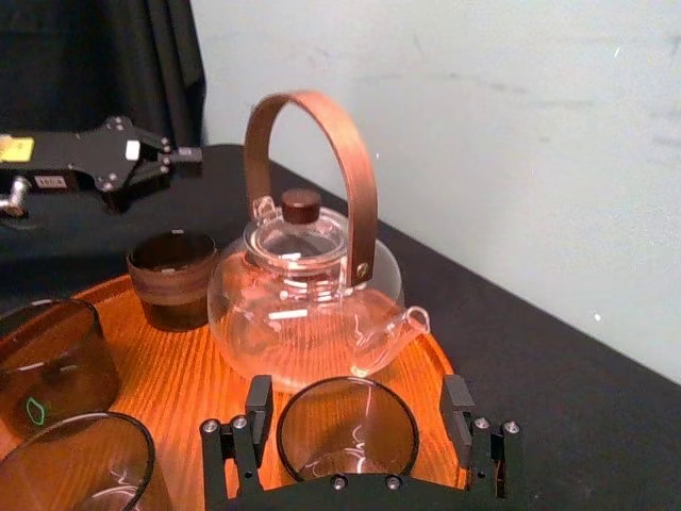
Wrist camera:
From the viewpoint of this photo, point [649, 52] is 0.273 metres away.
From the viewpoint of this photo, point [364, 441] is 0.232 metres away.
From the viewpoint of this photo, point [492, 128] is 0.384 metres away.
From the viewpoint of this photo, point [630, 167] is 0.301 metres away.
